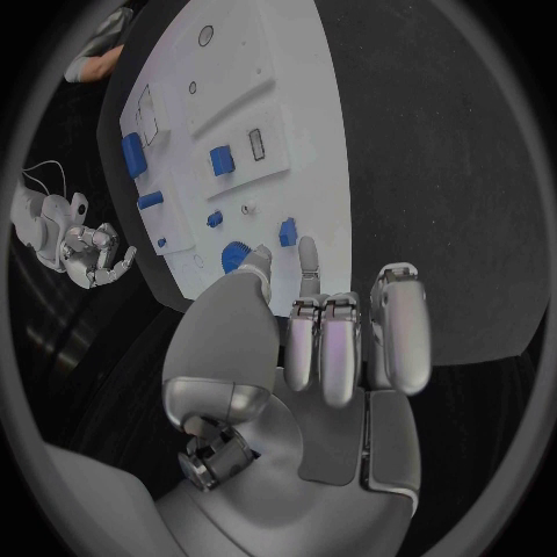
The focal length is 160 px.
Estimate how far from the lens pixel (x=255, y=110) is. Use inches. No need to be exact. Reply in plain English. Around 4 inches.
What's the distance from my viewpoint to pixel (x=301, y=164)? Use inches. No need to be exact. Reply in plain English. Close to 5 inches.
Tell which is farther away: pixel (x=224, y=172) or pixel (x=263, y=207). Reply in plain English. Pixel (x=263, y=207) is more distant.
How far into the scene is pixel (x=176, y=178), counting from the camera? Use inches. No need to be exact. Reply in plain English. Roughly 7 inches.
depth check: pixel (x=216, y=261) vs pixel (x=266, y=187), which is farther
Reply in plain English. The farther one is pixel (x=216, y=261).
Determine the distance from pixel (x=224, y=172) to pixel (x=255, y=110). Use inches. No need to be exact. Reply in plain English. Straight line: 2 inches.
